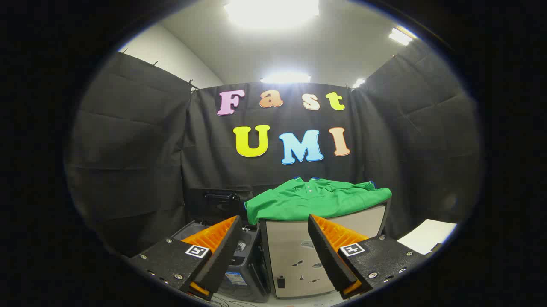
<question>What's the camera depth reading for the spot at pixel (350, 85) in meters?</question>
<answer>1.37 metres</answer>
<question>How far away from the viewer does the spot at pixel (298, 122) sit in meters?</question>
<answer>1.20 metres</answer>
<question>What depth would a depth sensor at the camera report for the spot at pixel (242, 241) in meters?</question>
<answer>0.47 metres</answer>
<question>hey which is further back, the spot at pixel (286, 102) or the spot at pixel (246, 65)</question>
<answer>the spot at pixel (246, 65)</answer>
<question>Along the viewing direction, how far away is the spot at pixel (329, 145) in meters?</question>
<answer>1.14 metres</answer>
